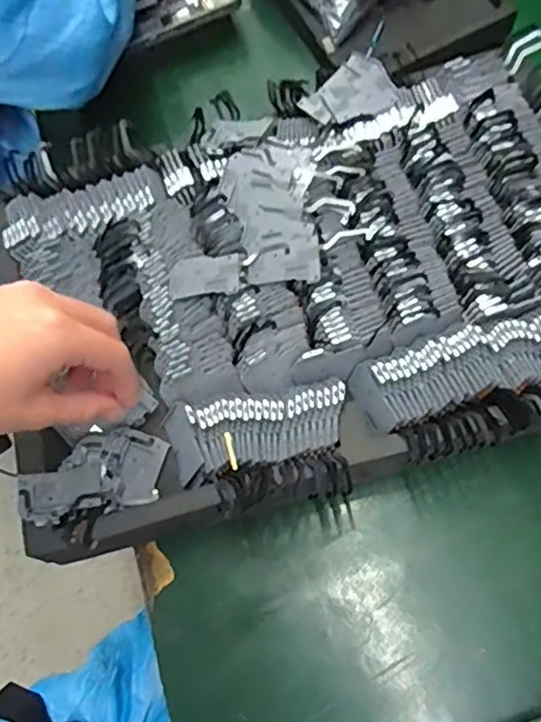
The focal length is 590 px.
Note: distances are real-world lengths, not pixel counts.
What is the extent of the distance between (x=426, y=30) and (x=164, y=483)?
447mm

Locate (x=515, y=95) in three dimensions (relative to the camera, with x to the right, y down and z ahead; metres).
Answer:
(0.184, -0.181, 0.471)

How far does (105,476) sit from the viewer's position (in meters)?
0.382

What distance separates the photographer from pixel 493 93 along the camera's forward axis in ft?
1.538

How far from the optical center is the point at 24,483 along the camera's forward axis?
1.233 feet

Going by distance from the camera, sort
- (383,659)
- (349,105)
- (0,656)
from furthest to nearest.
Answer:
(0,656)
(349,105)
(383,659)

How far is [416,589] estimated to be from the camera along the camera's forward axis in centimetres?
34.8

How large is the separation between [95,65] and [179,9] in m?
0.136

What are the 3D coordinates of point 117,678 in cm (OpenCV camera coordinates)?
(-12.9, 27.5, 46.2)

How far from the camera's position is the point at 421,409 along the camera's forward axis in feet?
1.195

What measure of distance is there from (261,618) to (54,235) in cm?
31.0

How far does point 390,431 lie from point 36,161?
33.6 centimetres

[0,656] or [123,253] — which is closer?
[123,253]

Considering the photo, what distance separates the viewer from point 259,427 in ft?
1.228

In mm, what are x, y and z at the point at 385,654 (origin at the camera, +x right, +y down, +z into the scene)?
(73, 185, 328)

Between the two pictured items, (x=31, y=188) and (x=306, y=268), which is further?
(x=31, y=188)

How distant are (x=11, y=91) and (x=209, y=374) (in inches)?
10.67

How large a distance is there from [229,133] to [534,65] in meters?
0.232

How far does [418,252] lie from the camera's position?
0.421m

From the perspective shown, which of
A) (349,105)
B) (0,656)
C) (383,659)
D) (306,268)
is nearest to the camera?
(383,659)

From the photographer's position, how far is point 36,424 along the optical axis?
0.315m

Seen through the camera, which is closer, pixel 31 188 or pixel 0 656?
pixel 31 188

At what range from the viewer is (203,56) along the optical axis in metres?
0.611
